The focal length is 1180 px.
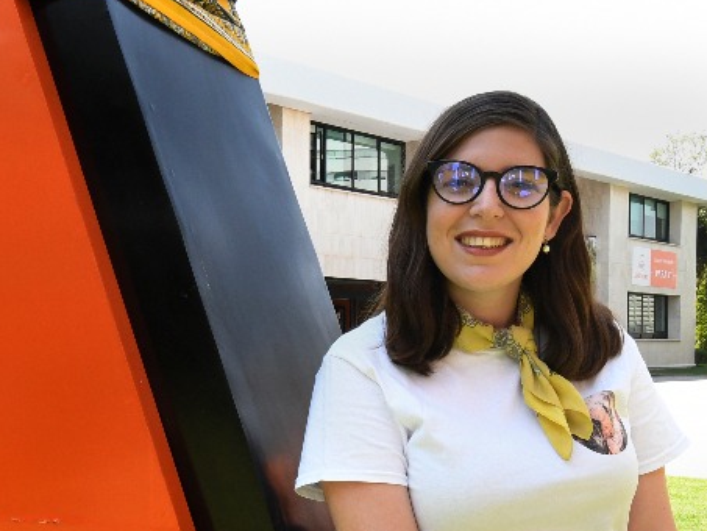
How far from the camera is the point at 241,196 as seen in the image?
241 cm

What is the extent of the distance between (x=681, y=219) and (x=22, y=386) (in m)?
39.6

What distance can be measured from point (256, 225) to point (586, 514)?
2.84ft

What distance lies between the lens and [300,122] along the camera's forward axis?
81.8ft

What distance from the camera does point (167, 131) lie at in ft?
7.27

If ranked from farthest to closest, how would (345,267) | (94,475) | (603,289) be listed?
(603,289), (345,267), (94,475)

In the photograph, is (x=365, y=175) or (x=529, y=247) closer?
(x=529, y=247)

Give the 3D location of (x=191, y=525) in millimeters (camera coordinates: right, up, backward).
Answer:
(-282, -455, -2024)

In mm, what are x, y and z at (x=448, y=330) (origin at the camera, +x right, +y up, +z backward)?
(161, -115, -2099)

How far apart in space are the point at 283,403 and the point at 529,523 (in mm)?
521

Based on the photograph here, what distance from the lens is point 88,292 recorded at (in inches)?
82.7

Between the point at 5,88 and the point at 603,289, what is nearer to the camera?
the point at 5,88

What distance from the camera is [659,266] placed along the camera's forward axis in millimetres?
37935

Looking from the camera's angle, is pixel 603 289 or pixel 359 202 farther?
pixel 603 289

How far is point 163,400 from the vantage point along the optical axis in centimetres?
210

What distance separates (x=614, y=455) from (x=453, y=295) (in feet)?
1.27

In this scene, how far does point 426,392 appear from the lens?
6.62ft

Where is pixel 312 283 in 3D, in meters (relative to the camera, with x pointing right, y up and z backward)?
(-0.09, -0.04, -2.59)

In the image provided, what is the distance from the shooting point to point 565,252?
229cm

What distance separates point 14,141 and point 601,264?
3316 cm

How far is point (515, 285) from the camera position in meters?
2.22

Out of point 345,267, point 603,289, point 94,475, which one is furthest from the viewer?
point 603,289

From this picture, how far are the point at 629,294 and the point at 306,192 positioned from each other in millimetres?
14671
